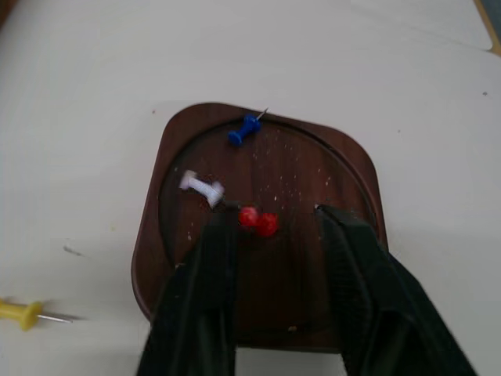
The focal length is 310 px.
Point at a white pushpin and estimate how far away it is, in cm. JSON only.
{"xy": [201, 189], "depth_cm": 11.8}
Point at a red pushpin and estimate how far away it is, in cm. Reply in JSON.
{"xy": [261, 222], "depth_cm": 11.7}
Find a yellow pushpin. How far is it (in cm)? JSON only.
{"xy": [23, 312], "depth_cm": 9.1}
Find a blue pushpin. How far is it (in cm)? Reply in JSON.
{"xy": [245, 131], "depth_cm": 13.6}
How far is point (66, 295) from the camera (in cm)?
9.7
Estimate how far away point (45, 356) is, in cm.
8.7
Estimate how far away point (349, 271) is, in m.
0.07
